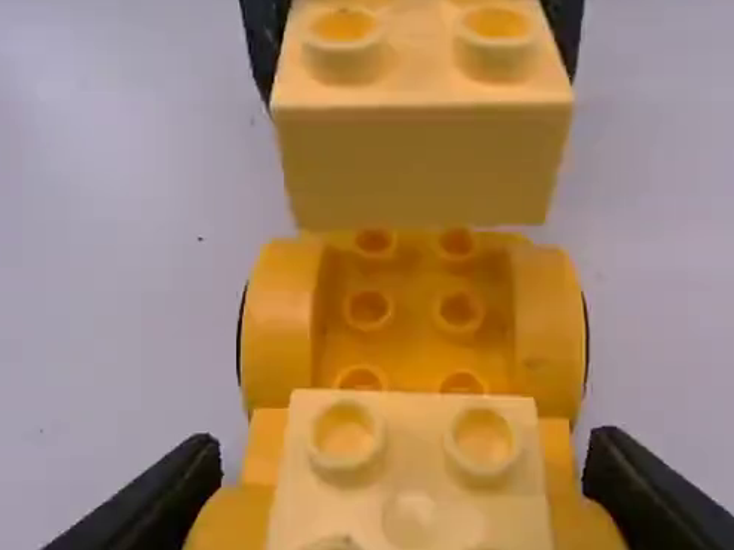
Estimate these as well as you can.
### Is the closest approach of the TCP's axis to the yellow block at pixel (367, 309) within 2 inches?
Yep

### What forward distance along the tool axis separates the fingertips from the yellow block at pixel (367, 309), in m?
Approximately 0.018 meters

